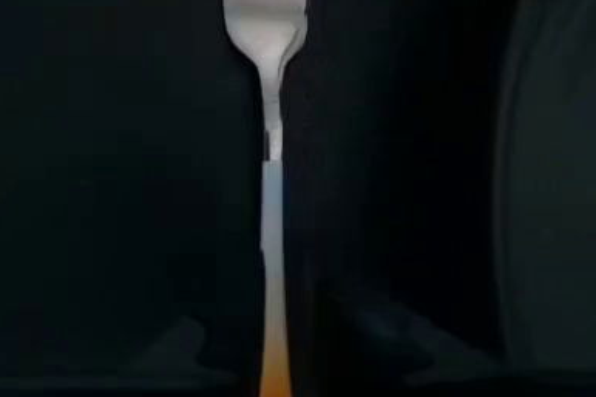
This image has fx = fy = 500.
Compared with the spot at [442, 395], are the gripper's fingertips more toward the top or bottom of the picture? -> top
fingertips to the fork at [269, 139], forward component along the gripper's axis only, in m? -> ~0.016 meters
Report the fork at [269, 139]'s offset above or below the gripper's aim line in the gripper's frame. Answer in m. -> up 0.027 meters
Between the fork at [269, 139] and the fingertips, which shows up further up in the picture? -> the fork at [269, 139]
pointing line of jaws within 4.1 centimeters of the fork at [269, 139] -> yes
